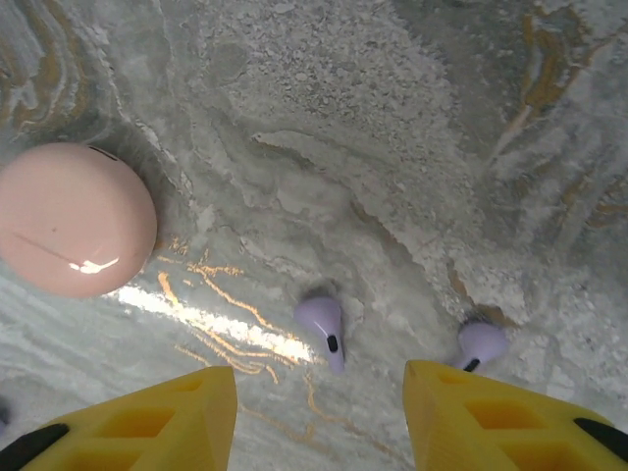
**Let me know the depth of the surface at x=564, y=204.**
13.1 cm

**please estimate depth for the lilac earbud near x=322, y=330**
13.2 cm

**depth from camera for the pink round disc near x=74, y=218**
11.2 cm

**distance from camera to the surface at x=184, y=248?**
13.6 cm

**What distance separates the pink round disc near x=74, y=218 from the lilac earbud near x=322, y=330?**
8.5 cm

